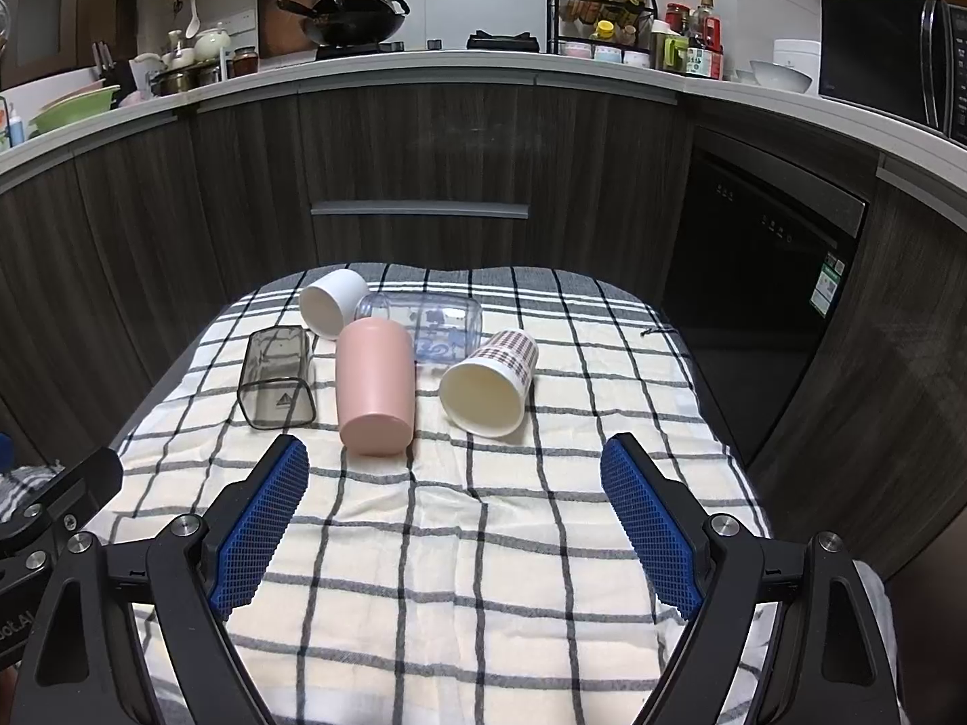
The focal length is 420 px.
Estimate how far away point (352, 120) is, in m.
0.94
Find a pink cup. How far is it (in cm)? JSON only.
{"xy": [374, 351], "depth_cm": 34.6}
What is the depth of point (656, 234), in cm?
101.5
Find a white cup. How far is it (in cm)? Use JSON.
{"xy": [483, 391], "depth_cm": 33.3}
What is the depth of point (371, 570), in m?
0.24
